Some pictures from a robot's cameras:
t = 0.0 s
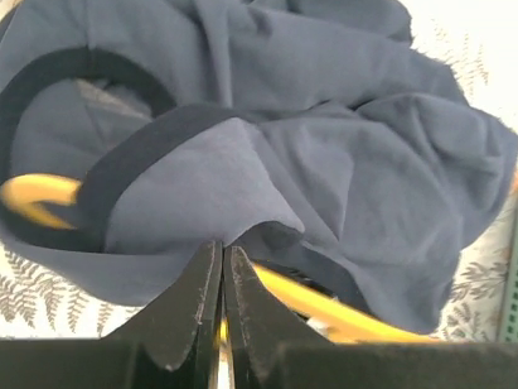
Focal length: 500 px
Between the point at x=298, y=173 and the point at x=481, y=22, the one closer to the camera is the point at x=298, y=173.
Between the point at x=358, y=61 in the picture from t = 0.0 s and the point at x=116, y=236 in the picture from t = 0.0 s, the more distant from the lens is the point at x=358, y=61 in the picture from t = 0.0 s.
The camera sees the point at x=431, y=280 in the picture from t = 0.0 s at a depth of 35.4 cm.
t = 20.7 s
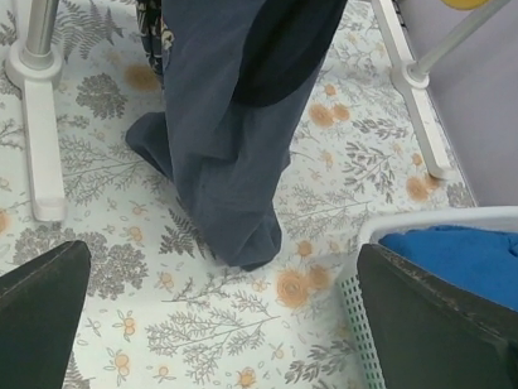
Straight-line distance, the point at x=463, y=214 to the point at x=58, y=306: 57.6 cm.
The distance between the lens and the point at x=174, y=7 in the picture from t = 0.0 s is 27.7 cm.
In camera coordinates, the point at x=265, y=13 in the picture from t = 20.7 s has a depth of 35.1 cm.
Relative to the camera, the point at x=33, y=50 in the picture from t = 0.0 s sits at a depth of 26.0 cm.
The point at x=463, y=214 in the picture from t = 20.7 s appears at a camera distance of 61.5 cm.
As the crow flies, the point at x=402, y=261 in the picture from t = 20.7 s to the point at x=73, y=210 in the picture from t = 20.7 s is 43.8 cm.
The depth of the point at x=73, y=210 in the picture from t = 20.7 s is 50.1 cm.
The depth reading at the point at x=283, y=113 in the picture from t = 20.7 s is 41.8 cm.
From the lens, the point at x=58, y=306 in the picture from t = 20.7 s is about 12.4 cm away.
